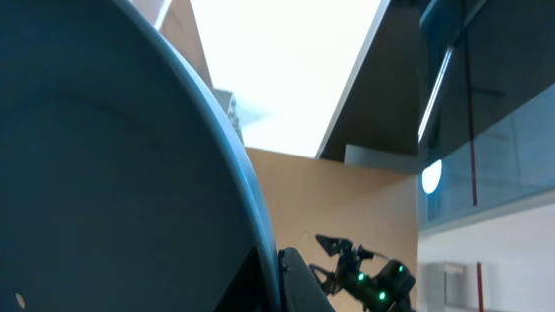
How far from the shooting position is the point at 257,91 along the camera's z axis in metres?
0.940

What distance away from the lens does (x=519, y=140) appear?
7.672ft

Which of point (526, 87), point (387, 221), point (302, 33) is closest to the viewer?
point (302, 33)

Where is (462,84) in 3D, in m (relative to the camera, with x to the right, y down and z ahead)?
(1.593, -0.618, 2.795)

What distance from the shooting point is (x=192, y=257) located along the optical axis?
127mm

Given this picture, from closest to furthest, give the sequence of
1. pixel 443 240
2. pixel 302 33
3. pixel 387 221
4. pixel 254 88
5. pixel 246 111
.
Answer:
1. pixel 302 33
2. pixel 254 88
3. pixel 246 111
4. pixel 387 221
5. pixel 443 240

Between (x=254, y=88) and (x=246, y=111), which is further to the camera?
(x=246, y=111)

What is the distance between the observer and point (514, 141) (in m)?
2.380

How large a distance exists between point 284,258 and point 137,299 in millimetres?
94

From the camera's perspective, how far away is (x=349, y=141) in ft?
4.404

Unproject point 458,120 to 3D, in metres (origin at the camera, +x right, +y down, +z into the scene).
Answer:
(1.585, -0.315, 2.850)

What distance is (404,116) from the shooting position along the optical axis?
1.374 m

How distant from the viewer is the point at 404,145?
1351mm

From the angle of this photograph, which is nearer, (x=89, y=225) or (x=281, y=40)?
(x=89, y=225)

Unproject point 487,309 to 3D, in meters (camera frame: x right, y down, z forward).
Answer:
(1.671, 1.221, 2.618)

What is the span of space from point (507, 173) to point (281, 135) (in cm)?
212.1

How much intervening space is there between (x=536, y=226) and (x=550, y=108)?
804 mm

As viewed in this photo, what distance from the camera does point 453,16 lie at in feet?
9.303

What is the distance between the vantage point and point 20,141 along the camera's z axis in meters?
0.134

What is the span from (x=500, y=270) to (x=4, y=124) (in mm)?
3117

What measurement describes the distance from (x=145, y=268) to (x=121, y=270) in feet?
0.043

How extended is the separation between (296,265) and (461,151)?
319.7cm

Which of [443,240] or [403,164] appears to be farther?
[443,240]
